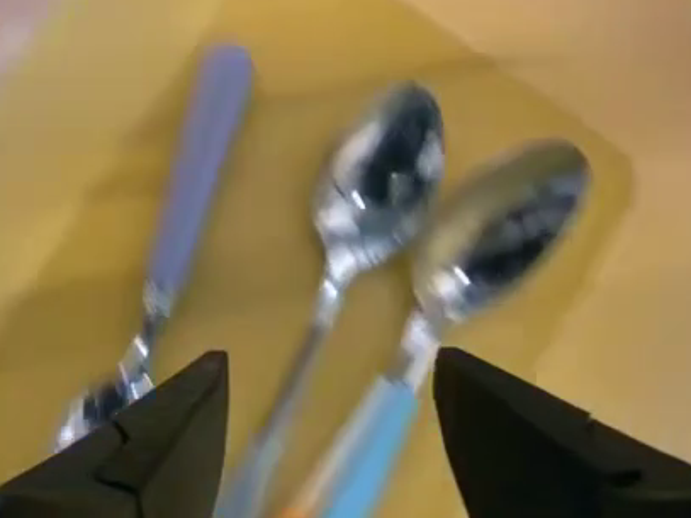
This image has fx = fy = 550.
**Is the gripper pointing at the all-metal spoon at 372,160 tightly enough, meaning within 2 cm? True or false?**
false

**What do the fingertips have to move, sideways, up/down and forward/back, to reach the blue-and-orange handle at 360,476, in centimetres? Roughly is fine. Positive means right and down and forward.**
+2, +7, +6

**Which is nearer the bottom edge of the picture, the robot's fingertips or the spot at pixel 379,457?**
the spot at pixel 379,457

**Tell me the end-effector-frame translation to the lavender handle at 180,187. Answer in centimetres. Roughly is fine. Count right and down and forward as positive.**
-4, -2, +8

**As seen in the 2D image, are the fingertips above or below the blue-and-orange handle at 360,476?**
above

